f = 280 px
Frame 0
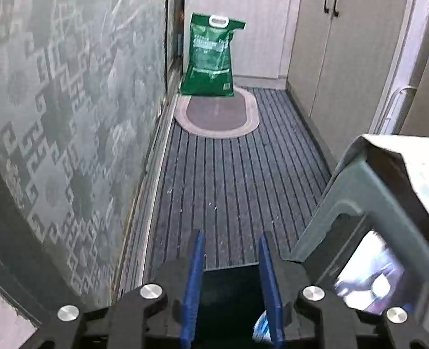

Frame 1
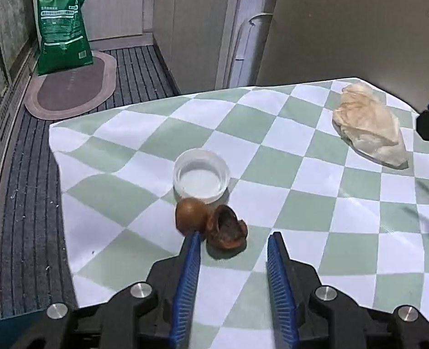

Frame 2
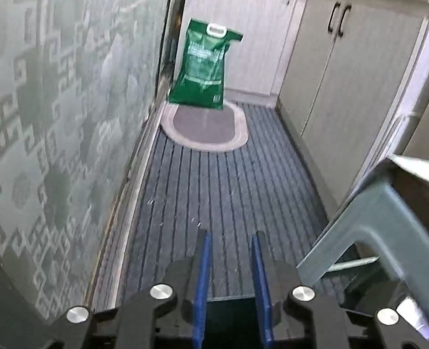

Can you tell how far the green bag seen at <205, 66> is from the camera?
126.5cm.
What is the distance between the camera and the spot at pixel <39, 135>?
20.6cm.
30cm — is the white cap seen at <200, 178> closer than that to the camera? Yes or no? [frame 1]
Yes.
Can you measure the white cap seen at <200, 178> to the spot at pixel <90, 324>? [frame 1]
9.8cm.
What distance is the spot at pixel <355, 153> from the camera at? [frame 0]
33.2cm.
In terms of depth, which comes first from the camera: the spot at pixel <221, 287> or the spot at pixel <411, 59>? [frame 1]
The spot at pixel <221, 287>.
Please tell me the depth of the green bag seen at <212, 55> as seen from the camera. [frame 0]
128.9cm.
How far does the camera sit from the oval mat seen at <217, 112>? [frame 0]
126.3cm.
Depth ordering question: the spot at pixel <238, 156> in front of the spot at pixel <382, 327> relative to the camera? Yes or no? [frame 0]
No.
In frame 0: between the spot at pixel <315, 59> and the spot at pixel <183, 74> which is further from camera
The spot at pixel <183, 74>.
